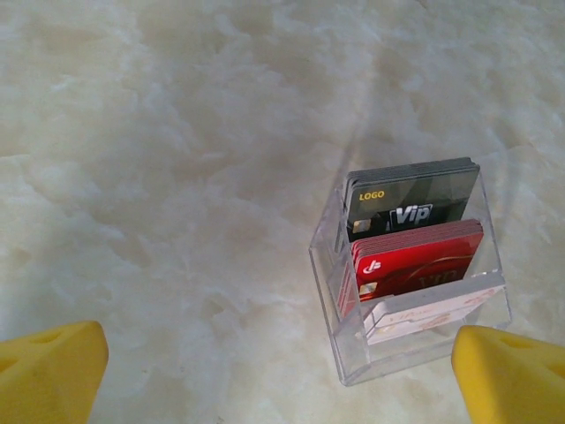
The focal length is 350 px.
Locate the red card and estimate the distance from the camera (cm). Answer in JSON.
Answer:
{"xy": [423, 263], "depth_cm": 20.8}

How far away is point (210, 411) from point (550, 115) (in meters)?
0.40

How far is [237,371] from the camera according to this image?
0.22 metres

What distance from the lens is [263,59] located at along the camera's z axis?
11.38 inches

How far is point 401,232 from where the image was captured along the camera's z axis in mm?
199

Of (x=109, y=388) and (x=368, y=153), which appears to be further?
(x=368, y=153)

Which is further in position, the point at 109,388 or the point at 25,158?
the point at 25,158

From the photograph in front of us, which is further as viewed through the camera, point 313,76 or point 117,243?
point 313,76

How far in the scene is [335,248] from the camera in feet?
0.70

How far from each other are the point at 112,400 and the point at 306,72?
0.901 feet

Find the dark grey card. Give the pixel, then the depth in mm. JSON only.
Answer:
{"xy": [412, 201], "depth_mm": 205}

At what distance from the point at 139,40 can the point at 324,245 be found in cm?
21.4

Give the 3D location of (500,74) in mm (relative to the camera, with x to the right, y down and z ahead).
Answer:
(225, -140, 344)

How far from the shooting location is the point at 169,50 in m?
0.27

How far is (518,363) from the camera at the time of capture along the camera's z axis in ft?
0.23

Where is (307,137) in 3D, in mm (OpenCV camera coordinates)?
(25, -61, 276)

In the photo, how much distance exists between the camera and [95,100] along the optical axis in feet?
0.82

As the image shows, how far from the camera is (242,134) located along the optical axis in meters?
0.27

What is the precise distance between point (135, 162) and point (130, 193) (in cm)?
2.4
